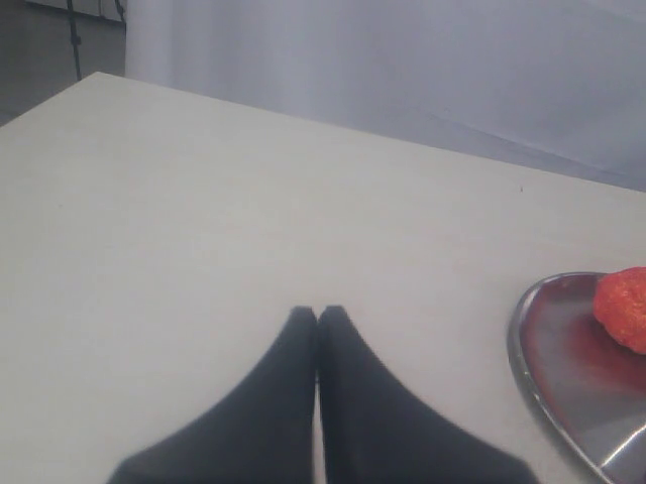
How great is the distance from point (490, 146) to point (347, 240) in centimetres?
59.5

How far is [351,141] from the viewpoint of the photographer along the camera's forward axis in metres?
0.64

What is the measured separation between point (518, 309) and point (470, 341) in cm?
5.5

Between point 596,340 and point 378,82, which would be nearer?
point 596,340

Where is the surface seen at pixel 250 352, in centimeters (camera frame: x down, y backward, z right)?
(8.9, -33.4, -4.7)

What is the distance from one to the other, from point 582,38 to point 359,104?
385mm

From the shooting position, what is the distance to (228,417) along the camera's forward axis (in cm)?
7.1

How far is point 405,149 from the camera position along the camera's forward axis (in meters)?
0.65

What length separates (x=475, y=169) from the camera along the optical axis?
63.8 centimetres

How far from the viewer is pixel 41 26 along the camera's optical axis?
306.5 centimetres

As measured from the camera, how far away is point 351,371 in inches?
3.28

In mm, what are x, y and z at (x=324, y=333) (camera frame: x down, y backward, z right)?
(23, -98, 1)

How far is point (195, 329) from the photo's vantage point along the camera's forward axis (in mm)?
343

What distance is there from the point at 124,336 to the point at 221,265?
9.6 cm

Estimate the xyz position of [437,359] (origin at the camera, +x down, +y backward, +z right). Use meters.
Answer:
(0.101, -0.360, 0.084)

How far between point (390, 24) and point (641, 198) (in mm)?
469

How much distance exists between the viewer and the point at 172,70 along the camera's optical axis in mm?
884

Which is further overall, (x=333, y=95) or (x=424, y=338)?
(x=333, y=95)

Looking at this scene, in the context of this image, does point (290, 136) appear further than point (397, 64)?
No

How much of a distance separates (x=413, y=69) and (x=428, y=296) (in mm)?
578

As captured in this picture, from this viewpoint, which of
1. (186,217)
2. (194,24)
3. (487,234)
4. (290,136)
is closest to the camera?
(186,217)

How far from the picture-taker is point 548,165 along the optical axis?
3.143 feet

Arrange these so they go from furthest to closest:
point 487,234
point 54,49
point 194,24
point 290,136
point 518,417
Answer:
point 54,49 → point 194,24 → point 290,136 → point 487,234 → point 518,417
